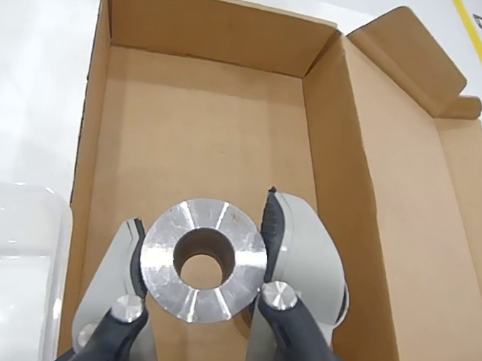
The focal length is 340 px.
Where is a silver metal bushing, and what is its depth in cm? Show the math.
Pixel: (213, 228)
Edge pixels: (160, 304), (248, 216)
Span in the image = sqrt((248 - 160)^2 + (304 - 216)^2) = 124 px
Actual span ≈ 4.0 cm
Distance = focal length * actual span / span in the image = 340 * 4.0 / 124 = 11.0 cm
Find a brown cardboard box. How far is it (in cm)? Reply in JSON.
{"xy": [209, 95], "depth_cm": 33.3}
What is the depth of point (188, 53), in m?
0.337
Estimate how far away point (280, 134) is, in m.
0.337
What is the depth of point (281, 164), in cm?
32.6
